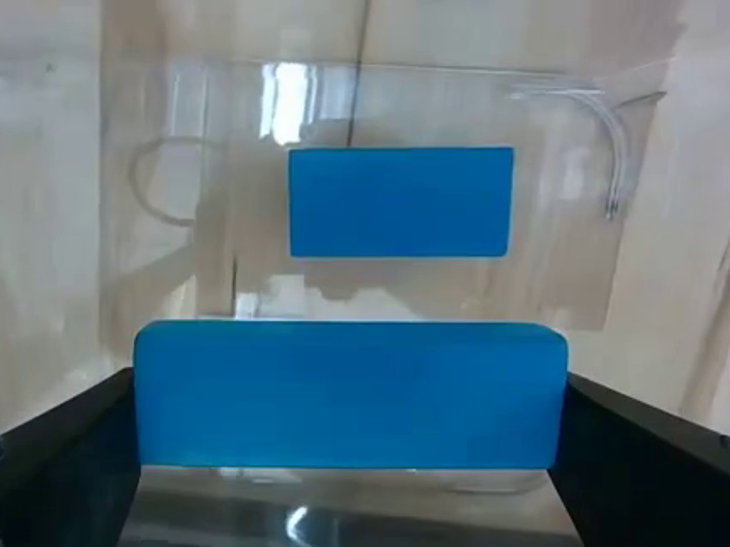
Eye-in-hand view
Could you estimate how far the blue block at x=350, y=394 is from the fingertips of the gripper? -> around 1.4cm
